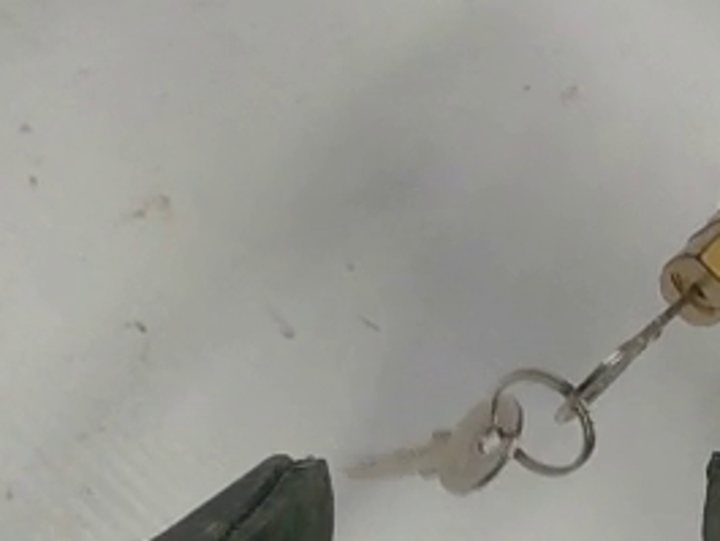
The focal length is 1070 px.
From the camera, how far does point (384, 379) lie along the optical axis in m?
0.317

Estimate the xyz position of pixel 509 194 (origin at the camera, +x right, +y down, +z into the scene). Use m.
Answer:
(0.056, -0.028, 0.393)

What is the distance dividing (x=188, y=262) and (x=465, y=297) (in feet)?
0.313

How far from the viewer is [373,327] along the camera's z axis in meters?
0.326

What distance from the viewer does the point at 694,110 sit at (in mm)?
497

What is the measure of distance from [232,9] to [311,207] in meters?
0.076

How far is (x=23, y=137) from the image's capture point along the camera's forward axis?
298mm

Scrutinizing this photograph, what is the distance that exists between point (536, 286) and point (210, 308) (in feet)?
0.416

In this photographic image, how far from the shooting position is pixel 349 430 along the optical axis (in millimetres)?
301

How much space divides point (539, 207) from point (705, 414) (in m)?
0.100

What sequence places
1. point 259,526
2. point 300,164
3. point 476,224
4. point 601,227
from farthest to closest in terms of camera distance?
point 601,227 → point 476,224 → point 300,164 → point 259,526

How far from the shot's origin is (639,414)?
0.368 metres

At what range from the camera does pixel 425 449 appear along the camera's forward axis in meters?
0.311

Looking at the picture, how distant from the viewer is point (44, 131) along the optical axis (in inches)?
11.91

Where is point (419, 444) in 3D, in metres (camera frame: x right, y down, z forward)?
(0.018, 0.051, 0.311)

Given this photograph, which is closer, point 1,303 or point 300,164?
point 1,303

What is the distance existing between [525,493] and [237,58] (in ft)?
0.544

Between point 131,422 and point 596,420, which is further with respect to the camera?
point 596,420

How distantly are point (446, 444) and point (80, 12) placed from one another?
166 mm

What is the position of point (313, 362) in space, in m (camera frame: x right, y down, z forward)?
(-0.012, 0.027, 0.308)

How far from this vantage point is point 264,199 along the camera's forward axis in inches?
12.99

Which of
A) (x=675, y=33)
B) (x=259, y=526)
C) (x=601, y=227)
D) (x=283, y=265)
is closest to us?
(x=259, y=526)

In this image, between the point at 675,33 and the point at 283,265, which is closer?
the point at 283,265
